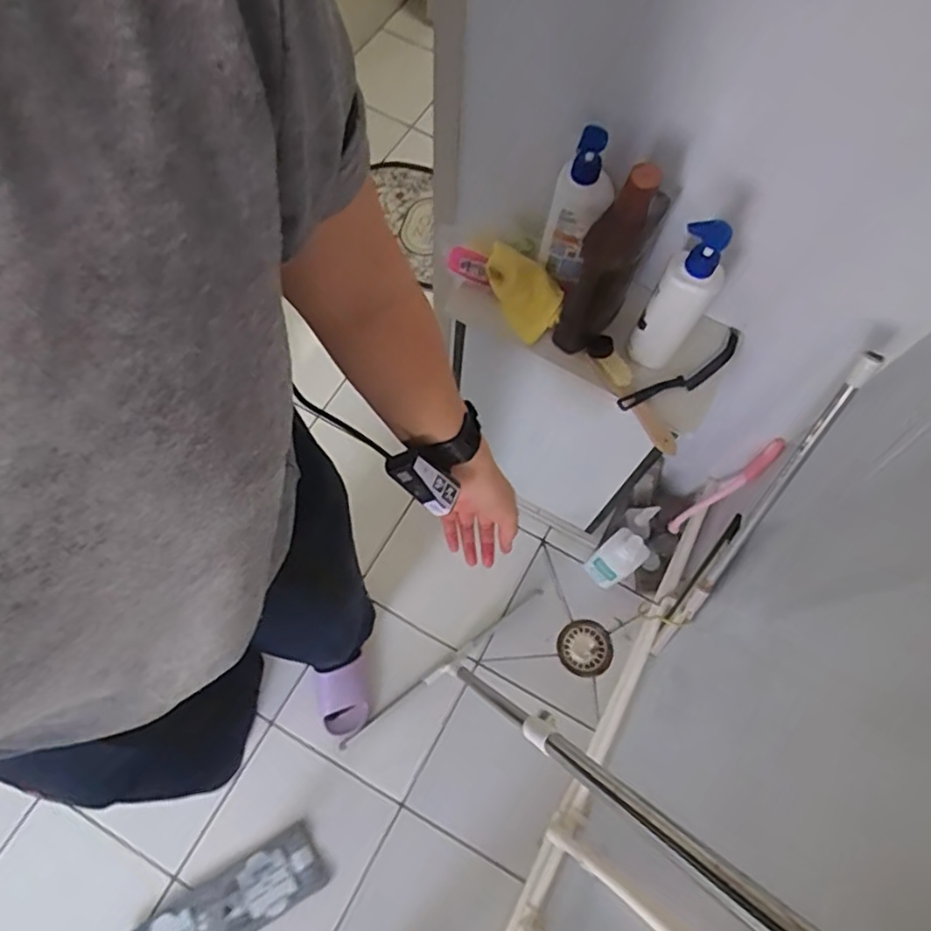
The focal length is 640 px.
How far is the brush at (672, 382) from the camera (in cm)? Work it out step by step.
Edges: (621, 410), (740, 335)
Actual size across the line of sight ≈ 19.5 cm
Apparent size = √((740 - 621)² + (410 - 335)²) = 141 px
Depth = focal length × actual size / apparent size = 640 × 19.5 / 141 = 88.5 cm
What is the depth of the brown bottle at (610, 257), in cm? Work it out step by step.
Edges: (654, 165), (564, 352)
Actual size across the line of sight ≈ 25.9 cm
Apparent size = √((654 - 564)² + (352 - 165)²) = 208 px
Depth = focal length × actual size / apparent size = 640 × 25.9 / 208 = 79.7 cm
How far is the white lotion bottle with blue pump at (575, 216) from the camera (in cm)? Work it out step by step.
Edges: (608, 135), (545, 268)
Actual size across the line of sight ≈ 19.2 cm
Apparent size = √((608 - 545)² + (268 - 135)²) = 147 px
Depth = focal length × actual size / apparent size = 640 × 19.2 / 147 = 83.6 cm
